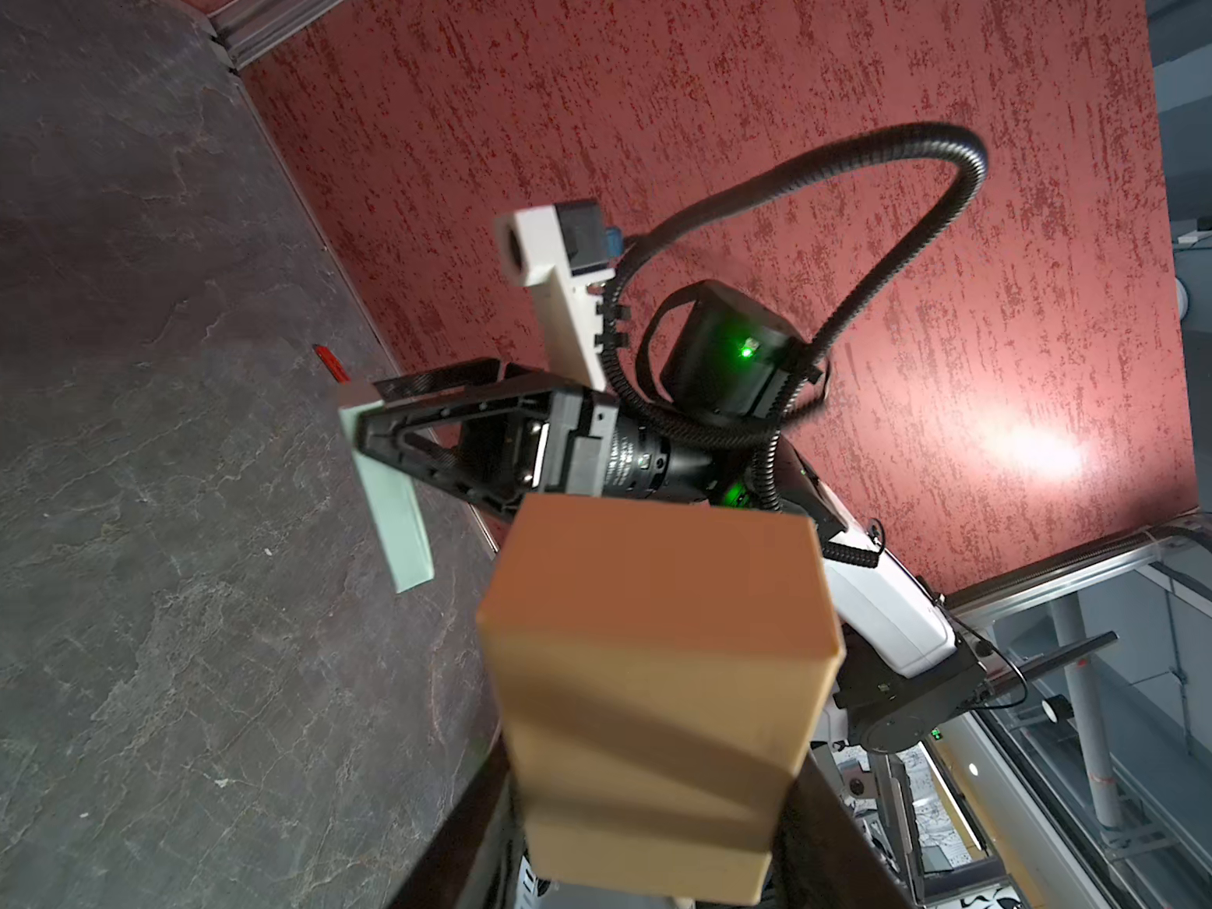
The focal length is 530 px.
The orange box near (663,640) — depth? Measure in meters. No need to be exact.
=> 0.07m
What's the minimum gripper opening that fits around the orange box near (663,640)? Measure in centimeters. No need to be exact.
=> 4cm
